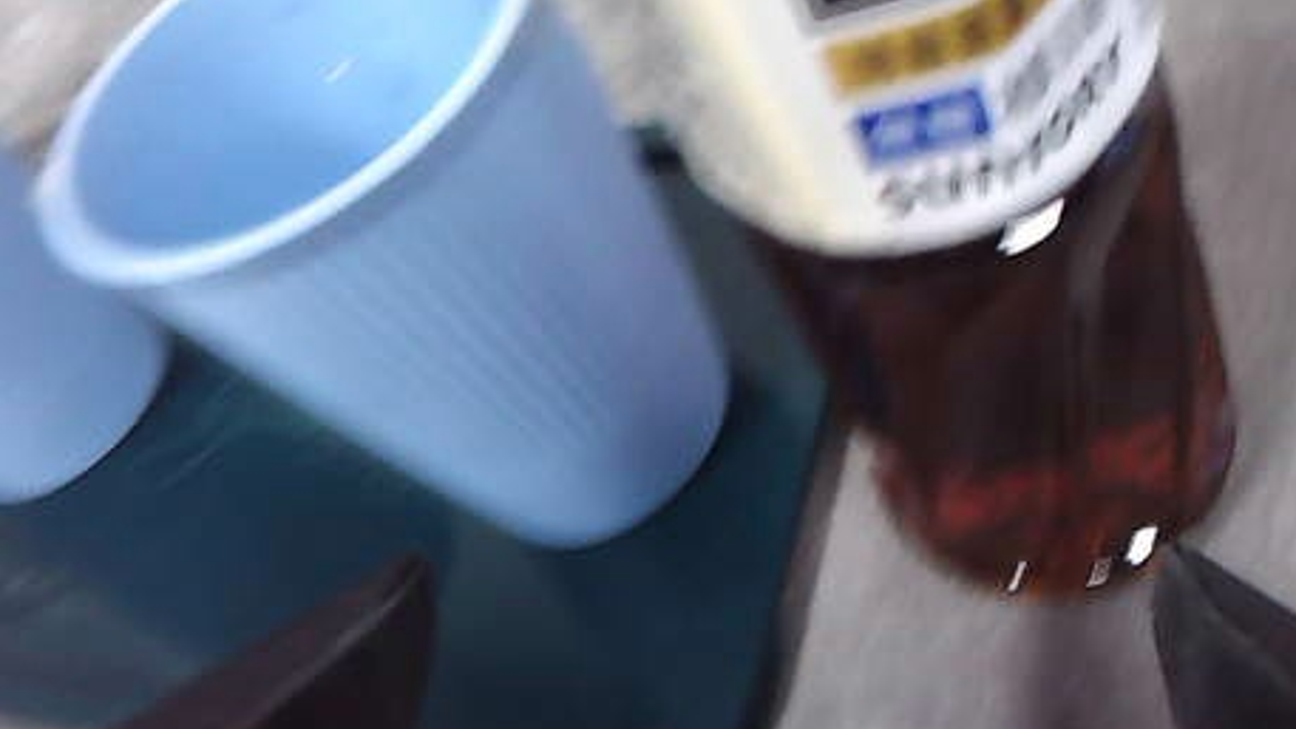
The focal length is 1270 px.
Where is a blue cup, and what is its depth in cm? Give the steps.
Pixel: (293, 92)
Endpoints: (165, 0), (715, 335)
Span in pixels = √((715 - 165)² + (335 - 0)²) = 644 px
Real span ≈ 11.2 cm
Depth = focal length · real span / span in pixels = 1270 · 11.2 / 644 = 22.1 cm
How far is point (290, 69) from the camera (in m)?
0.23
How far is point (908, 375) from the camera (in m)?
0.17
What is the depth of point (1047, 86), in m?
0.13
